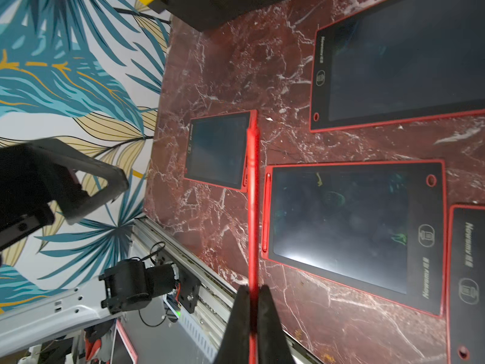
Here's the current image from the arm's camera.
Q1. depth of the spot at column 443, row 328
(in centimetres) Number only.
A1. 18.8

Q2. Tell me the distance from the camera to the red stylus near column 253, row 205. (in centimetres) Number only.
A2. 7.7

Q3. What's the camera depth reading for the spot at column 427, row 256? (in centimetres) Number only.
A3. 19.6

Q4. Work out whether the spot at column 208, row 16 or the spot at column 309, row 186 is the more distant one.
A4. spot at column 208, row 16

